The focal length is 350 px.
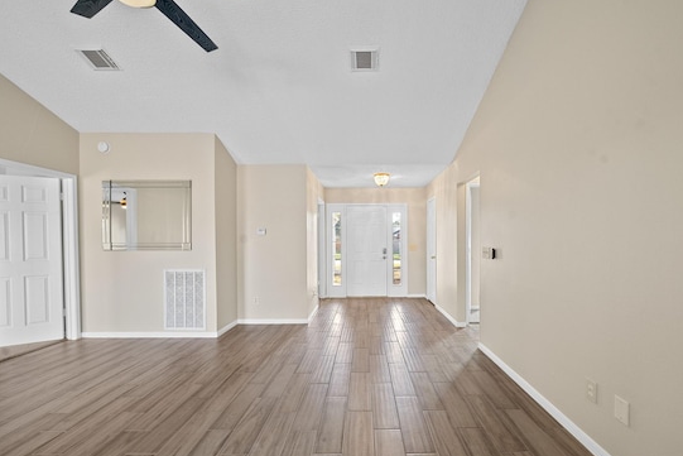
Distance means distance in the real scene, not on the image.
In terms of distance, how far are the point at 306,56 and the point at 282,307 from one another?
11.6 feet

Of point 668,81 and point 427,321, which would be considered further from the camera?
point 427,321

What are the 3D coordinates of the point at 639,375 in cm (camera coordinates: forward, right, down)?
(165, 152, 75)

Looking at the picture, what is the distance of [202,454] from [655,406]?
246 centimetres

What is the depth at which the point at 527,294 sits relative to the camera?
285cm

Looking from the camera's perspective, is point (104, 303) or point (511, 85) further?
point (104, 303)

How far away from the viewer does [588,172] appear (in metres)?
2.06

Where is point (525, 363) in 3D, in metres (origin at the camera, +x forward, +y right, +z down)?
(2.83, 1.58, 1.15)

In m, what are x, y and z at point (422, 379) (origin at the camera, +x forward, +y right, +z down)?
(3.08, 0.74, 1.38)

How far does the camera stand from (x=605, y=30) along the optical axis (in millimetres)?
1909

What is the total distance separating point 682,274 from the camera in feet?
4.69

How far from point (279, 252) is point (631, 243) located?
440 centimetres

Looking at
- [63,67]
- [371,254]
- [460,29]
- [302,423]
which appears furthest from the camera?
[371,254]

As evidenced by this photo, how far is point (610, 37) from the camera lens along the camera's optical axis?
6.13 ft

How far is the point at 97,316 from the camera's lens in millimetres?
4716

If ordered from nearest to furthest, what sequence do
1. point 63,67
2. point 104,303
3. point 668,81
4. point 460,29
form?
point 668,81
point 460,29
point 63,67
point 104,303

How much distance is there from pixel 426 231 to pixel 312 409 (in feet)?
18.0

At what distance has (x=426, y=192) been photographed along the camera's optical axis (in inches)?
295

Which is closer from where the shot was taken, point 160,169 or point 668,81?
point 668,81

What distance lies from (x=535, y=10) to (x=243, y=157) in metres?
3.95

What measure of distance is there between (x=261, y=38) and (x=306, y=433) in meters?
3.20

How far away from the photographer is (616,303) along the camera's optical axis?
5.96 ft

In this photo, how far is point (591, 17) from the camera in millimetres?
2026
